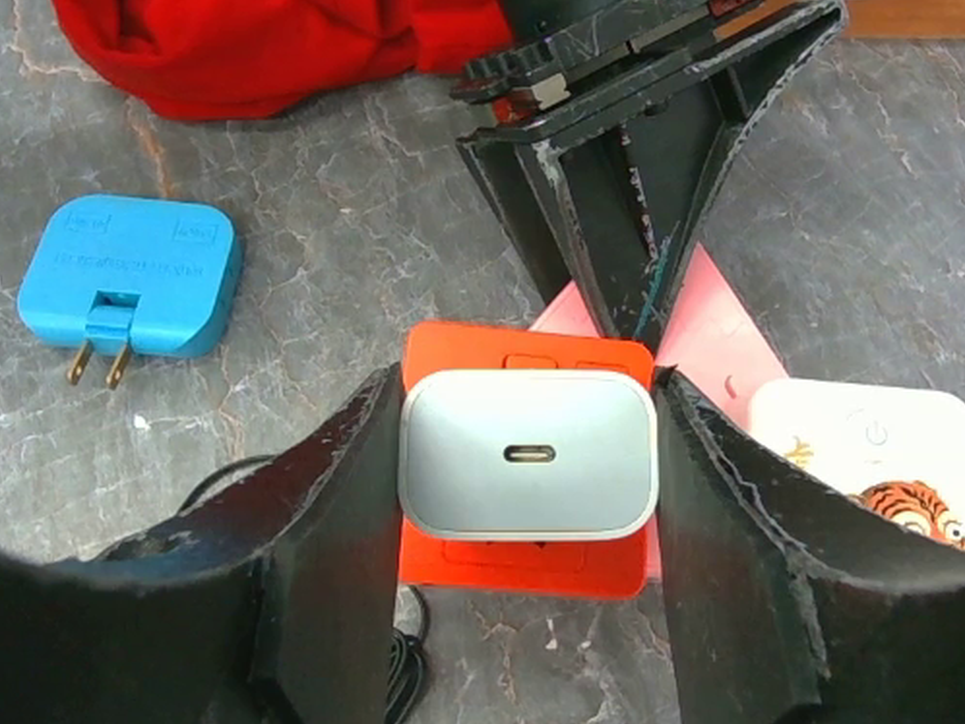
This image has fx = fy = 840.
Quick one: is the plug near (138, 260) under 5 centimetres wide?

Nope

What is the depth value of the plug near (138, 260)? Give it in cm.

28.8

